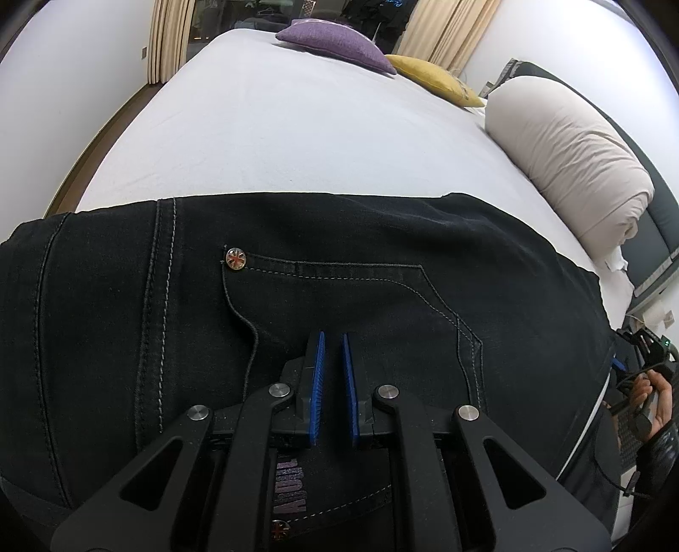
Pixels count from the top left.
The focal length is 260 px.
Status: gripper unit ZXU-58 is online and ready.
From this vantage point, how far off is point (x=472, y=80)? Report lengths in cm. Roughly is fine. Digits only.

198

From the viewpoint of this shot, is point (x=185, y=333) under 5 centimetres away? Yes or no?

No

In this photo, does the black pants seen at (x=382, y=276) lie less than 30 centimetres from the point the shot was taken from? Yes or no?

Yes

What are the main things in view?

Black garment, bed, pillows, curtains, gripper, hand

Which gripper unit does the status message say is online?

The status message says unit ZXU-58 is online.

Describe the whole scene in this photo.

A black garment with a stitched pocket lies across a bed with a white sheet, and a gripper's open jaws reach toward it. Purple and yellow pillows and beige curtains are at the far end, with a padded dark headboard to the right. A person's hand holds a dark device at the right edge.

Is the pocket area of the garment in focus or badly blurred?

Mostly in focus

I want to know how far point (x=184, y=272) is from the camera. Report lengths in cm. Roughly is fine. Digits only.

11

